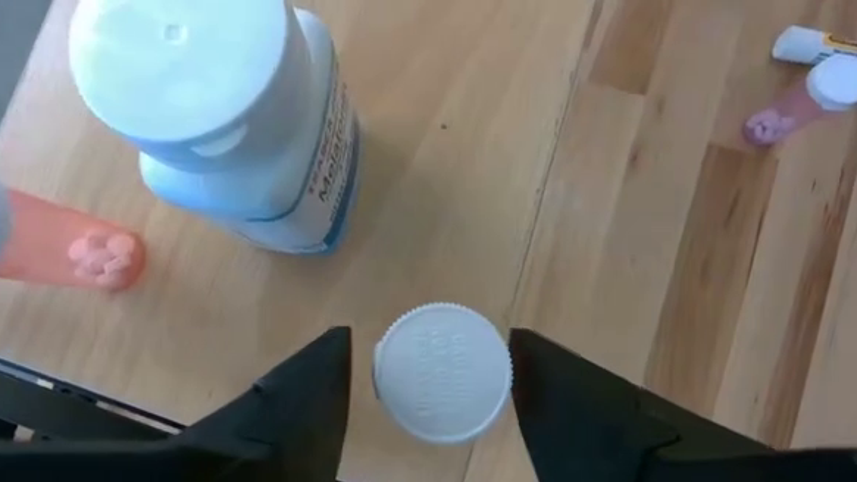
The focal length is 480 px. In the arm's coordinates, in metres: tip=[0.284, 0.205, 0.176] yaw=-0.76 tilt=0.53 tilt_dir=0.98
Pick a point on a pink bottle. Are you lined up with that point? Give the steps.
Pink bottle: at (63, 252)
Where the gripper would land: (439, 351)
Gap right in the image ≈ -0.103 m
Gap up in the image ≈ 0.027 m
Image right, in the arm's axes = (cos(yaw), sin(yaw)) = (cos(-0.76), sin(-0.76)) = (0.725, -0.689)
Image up, in the arm's axes = (-sin(yaw), cos(yaw)) = (0.689, 0.725)
Move = gap right · image right + gap up · image up = -0.103 · (0.725, -0.689) + 0.027 · (0.689, 0.725) = (-0.056, 0.091) m
Target = tip + move = (0.284, 0.205) + (-0.056, 0.091) = (0.228, 0.296) m
Distance to move = √((-0.056)² + 0.091²) = 0.107 m
Lined up (within 0.02 m)? 0.107 ≥ 0.02, so no
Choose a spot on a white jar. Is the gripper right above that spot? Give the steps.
White jar: at (238, 125)
Where the gripper would land: (439, 351)
Gap right in the image ≈ -0.033 m
Gap up in the image ≈ 0.039 m
Image right, in the arm's axes = (cos(yaw), sin(yaw)) = (cos(-0.76), sin(-0.76)) = (0.725, -0.689)
Image up, in the arm's axes = (-sin(yaw), cos(yaw)) = (0.689, 0.725)
Move = gap right · image right + gap up · image up = -0.033 · (0.725, -0.689) + 0.039 · (0.689, 0.725) = (0.003, 0.051) m
Target = tip + move = (0.284, 0.205) + (0.003, 0.051) = (0.287, 0.256) m
Distance to move = √(0.003² + 0.051²) = 0.051 m
Lined up (within 0.02 m)? 0.051 ≥ 0.02, so no
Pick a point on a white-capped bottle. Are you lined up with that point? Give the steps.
White-capped bottle: at (441, 372)
Where the gripper would land: (439, 351)
Gap right in the image ≈ 0.001 m
Gap up in the image ≈ -0.004 m
Image right, in the arm's axes = (cos(yaw), sin(yaw)) = (cos(-0.76), sin(-0.76)) = (0.725, -0.689)
Image up, in the arm's axes = (-sin(yaw), cos(yaw)) = (0.689, 0.725)
Move = gap right · image right + gap up · image up = 0.001 · (0.725, -0.689) + (-0.004) · (0.689, 0.725) = (-0.002, -0.004) m
Target = tip + move = (0.284, 0.205) + (-0.002, -0.004) = (0.282, 0.201) m
Distance to move = √((-0.002)² + (-0.004)²) = 0.004 m
Lined up (within 0.02 m)? 0.004 < 0.02, so yes
